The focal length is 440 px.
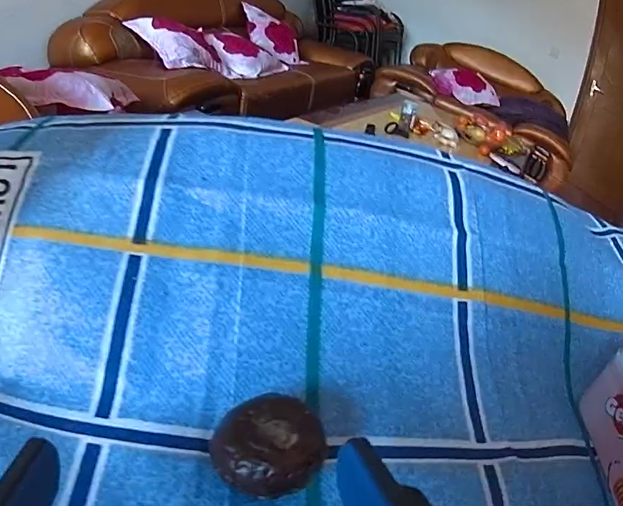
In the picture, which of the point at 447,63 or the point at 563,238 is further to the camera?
the point at 447,63

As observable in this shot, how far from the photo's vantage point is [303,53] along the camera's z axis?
9.706ft

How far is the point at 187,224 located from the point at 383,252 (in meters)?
0.092

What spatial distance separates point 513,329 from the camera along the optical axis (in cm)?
21.3

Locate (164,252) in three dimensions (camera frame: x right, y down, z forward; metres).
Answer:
(-0.062, -0.001, 0.180)

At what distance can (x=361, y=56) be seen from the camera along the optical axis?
3.168 m

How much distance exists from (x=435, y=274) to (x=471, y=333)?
0.111 feet

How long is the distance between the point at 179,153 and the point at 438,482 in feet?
0.607

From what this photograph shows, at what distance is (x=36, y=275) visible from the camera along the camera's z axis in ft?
0.511

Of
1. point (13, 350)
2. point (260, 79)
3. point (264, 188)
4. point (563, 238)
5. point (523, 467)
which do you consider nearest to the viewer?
point (13, 350)

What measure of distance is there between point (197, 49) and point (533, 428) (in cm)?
206.3

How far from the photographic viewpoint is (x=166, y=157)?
0.201 metres

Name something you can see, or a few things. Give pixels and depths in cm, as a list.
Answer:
- dark fruit (269, 445): 12.2 cm

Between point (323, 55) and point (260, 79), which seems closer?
point (260, 79)

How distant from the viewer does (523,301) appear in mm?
220

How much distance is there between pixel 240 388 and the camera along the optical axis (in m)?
0.159

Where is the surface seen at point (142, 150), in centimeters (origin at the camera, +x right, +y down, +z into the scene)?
(-7.9, -5.2, 20.0)

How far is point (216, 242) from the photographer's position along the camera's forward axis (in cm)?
18.8
